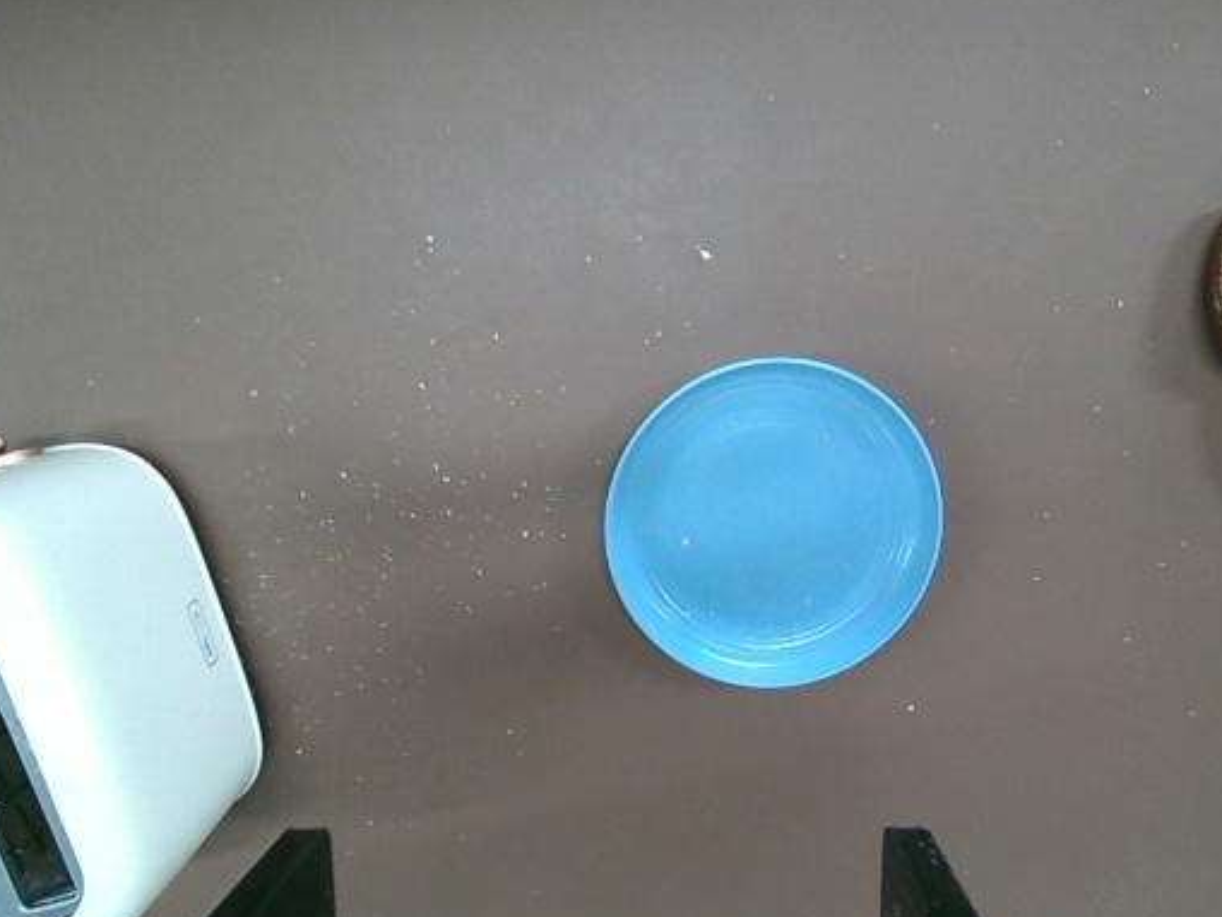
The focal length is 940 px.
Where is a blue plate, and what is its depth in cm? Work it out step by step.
Pixel: (773, 521)
Endpoints: (654, 642), (894, 402)
Size in the image = sqrt((894 - 654)^2 + (642 - 402)^2) = 339 px
Real size ≈ 19.8 cm
Depth = focal length * real size / size in the image = 940 * 19.8 / 339 = 54.9 cm
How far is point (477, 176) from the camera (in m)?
0.516
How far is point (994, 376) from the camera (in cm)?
55.9
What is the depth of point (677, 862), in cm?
61.0
